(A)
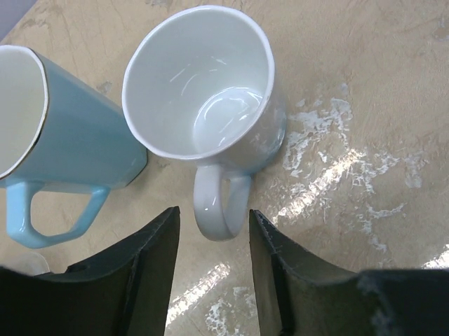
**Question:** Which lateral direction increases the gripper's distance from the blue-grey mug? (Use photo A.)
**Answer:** Right.

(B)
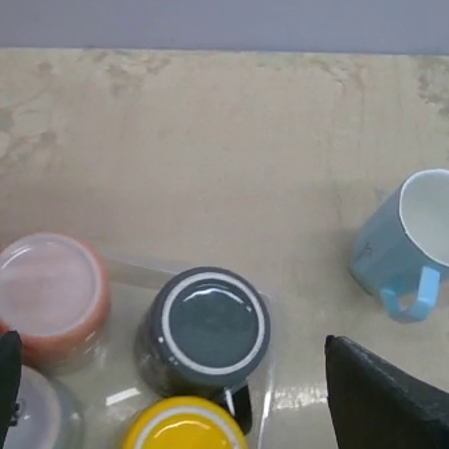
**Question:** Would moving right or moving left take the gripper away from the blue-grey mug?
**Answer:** Left.

